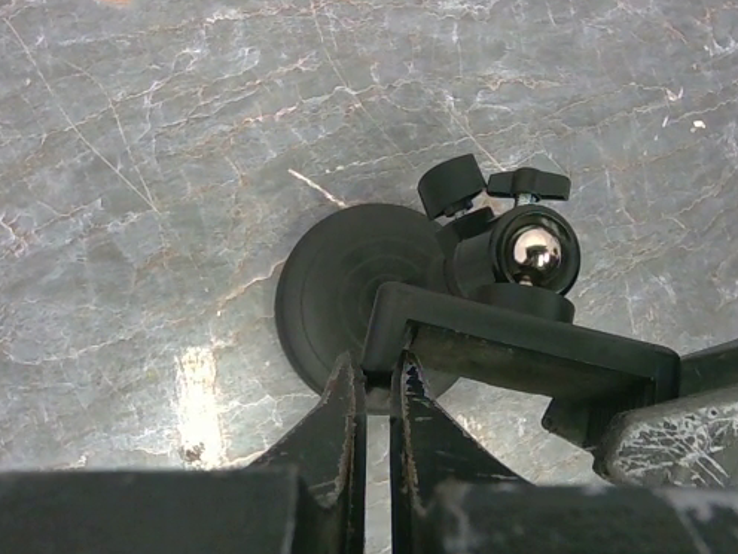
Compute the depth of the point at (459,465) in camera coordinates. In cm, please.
7.9 centimeters

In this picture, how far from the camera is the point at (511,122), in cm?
34.5 centimeters

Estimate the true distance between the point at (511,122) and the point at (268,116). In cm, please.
14.1 centimeters

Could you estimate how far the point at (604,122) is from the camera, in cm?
35.2 centimeters

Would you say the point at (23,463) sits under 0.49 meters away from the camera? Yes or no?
yes

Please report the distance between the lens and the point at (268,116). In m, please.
0.328 meters

